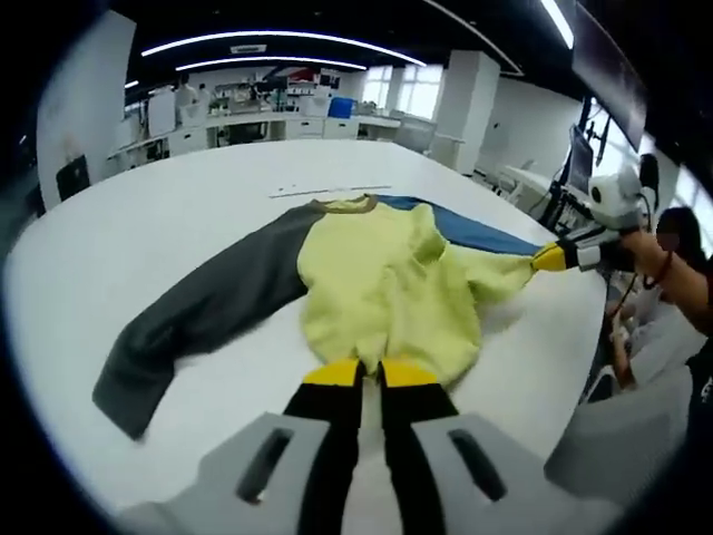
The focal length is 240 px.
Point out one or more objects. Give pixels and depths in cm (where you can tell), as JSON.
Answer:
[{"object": "blue sleeve", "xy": [474, 232], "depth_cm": 44.6}, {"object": "large white round table", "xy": [156, 223]}, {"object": "yellow-bodied long-sleeved garment", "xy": [384, 284]}, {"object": "dark grey sleeve", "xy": [195, 323], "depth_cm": 18.5}]

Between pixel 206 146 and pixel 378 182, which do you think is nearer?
pixel 378 182

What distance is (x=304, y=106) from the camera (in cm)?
207.7

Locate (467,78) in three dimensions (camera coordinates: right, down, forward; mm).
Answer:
(1897, -3457, 3108)

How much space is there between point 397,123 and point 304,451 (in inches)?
136.39

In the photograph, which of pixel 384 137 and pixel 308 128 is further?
pixel 384 137

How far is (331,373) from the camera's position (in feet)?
0.325

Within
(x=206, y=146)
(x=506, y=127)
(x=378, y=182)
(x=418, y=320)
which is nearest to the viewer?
(x=418, y=320)

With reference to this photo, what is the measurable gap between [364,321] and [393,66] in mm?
7438

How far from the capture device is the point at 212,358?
171mm

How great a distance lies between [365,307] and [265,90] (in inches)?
240.01

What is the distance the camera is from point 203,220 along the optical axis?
0.339 meters

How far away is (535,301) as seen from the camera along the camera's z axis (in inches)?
12.13

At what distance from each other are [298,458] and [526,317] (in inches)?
13.57

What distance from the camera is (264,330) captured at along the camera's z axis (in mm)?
210

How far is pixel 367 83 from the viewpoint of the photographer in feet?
18.676

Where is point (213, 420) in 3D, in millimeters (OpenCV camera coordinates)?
(-125, 129, 127)

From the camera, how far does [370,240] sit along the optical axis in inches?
13.96
